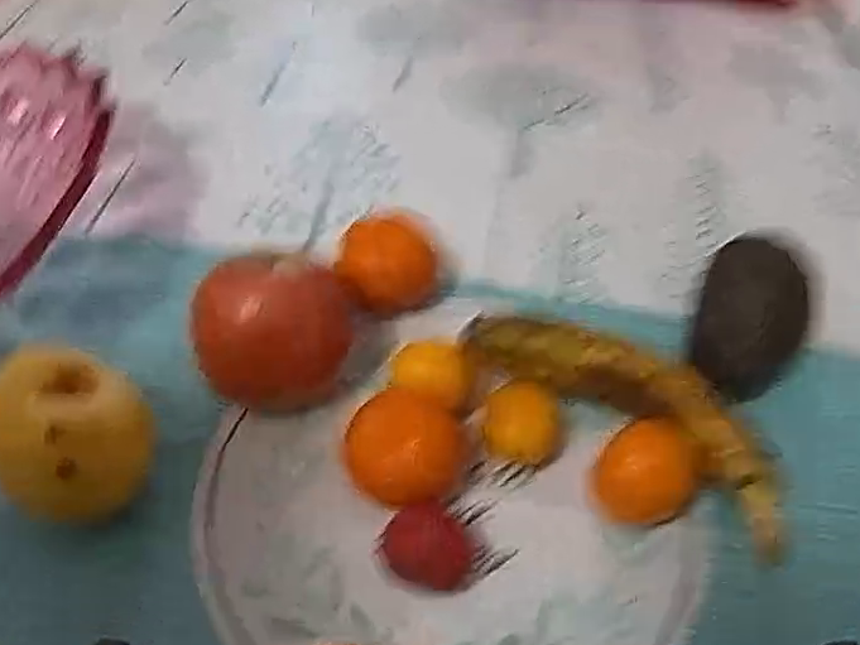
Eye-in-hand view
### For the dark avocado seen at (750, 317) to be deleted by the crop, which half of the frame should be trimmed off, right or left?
right

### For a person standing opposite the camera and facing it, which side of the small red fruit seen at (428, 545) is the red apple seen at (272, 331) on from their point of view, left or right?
right

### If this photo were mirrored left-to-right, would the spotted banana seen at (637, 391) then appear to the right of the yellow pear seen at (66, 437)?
no

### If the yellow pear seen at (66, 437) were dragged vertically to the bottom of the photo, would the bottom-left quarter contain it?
yes

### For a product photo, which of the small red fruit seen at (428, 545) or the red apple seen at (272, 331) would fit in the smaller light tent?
the small red fruit

